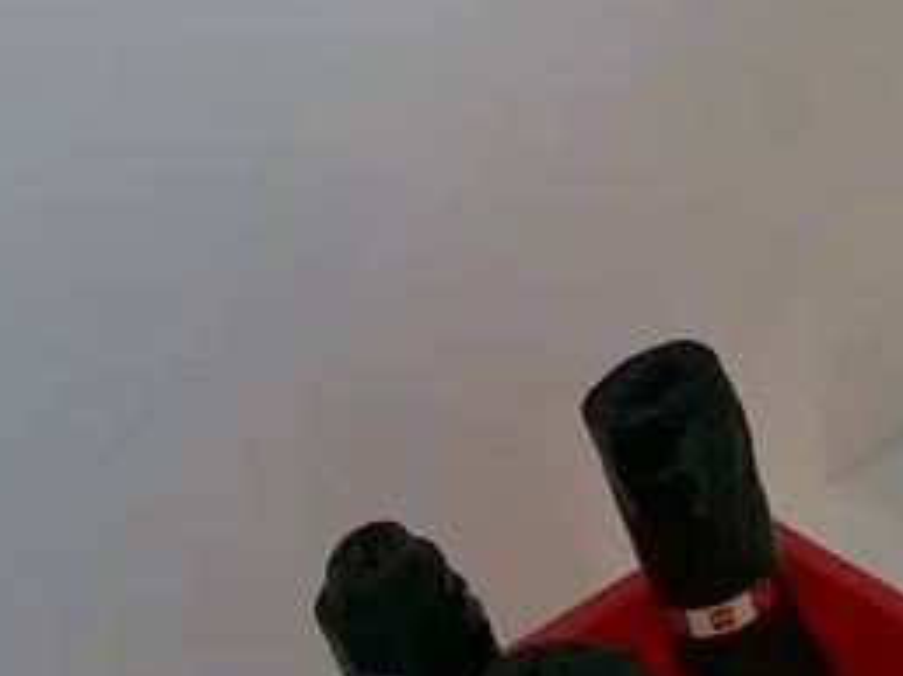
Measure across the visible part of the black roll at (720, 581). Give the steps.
True span ≈ 3.9 cm
Edge pixels: (658, 605), (780, 560)
Apparent span = sqrt((780 - 658)^2 + (605 - 560)^2) = 130 px
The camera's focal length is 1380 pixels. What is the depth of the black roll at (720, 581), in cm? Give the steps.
Depth = focal length * true span / apparent span = 1380 * 3.9 / 130 = 41.4 cm
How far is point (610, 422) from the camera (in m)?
0.395
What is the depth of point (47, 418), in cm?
47.1
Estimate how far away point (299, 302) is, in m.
0.508
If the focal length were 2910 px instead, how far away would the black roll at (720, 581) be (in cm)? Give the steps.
Depth = focal length * true span / apparent span = 2910 * 3.9 / 130 = 87.3 cm
